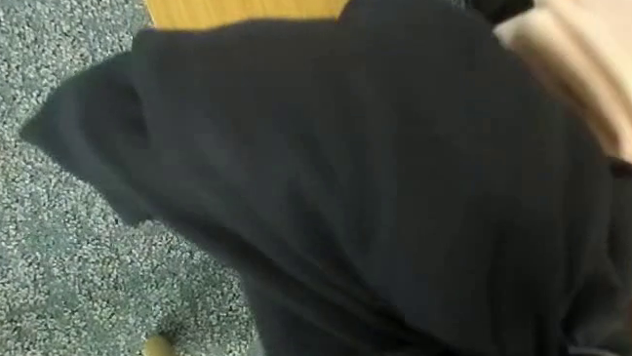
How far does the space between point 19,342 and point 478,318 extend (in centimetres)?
97.2

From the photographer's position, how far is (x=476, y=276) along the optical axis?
123 mm

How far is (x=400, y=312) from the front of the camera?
12.9 centimetres

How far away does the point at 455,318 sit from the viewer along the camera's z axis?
12.2 centimetres

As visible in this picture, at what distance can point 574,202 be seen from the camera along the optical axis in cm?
12.8

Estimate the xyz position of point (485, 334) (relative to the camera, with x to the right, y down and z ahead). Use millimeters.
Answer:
(29, 27, 121)

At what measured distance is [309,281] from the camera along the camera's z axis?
0.440 feet

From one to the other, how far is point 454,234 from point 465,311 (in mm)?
14

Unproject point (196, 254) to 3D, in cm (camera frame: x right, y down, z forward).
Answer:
(-16.8, 10.9, 101.8)

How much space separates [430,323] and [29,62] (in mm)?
985

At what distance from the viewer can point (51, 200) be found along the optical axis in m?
0.99

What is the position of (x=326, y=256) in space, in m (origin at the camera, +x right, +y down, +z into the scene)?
(0.002, 0.015, 0.132)

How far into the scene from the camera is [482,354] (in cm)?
12.1

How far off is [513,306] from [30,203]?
3.153ft

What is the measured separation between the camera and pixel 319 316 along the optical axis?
0.442 feet

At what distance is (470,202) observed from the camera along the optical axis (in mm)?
125

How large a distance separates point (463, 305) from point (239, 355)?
3.057 feet
